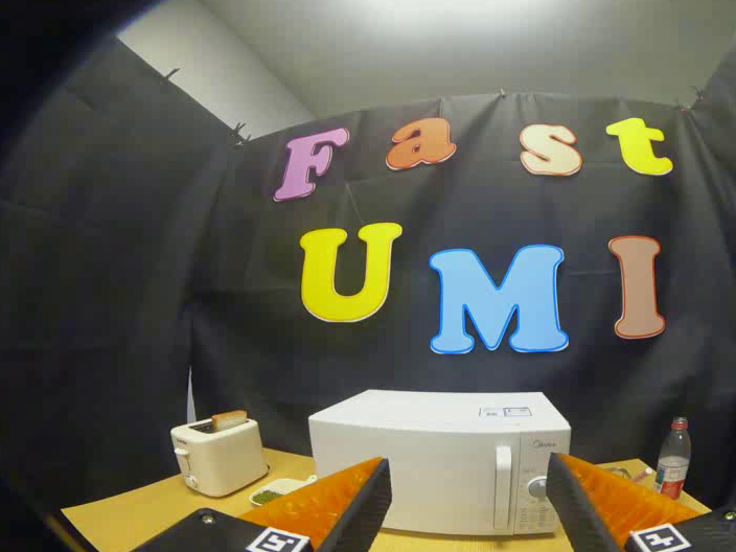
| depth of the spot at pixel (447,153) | 99 centimeters |
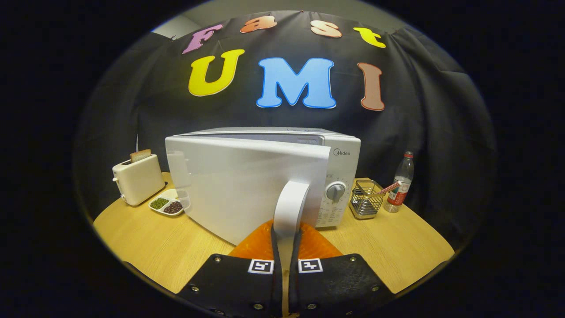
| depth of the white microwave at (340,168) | 25 centimeters |
